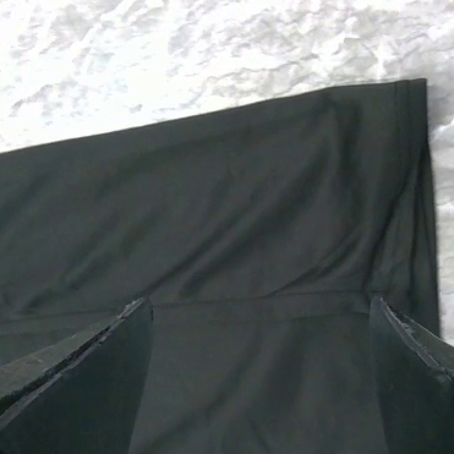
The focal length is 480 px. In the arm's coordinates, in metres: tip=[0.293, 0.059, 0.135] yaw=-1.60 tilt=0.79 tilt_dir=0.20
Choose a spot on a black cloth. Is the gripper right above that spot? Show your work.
Black cloth: pixel (261, 219)
Going straight down, the gripper lands at: (319, 259)
Offset right in the picture ≈ -0.033 m
Offset up in the picture ≈ 0.022 m
Picture right, in the arm's axes = (cos(yaw), sin(yaw)) = (cos(-1.60), sin(-1.60)) = (-0.029, -1.000)
Picture up, in the arm's axes = (-sin(yaw), cos(yaw)) = (1.000, -0.029)
Move = offset right · picture right + offset up · picture up = -0.033 · (-0.029, -1.000) + 0.022 · (1.000, -0.029) = (0.023, 0.032) m
Target = tip + move = (0.293, 0.059) + (0.023, 0.032) = (0.316, 0.091) m
Distance to move = √(0.023² + 0.032²) = 0.039 m
Lined up (within 0.02 m)? 0.039 ≥ 0.02, so no
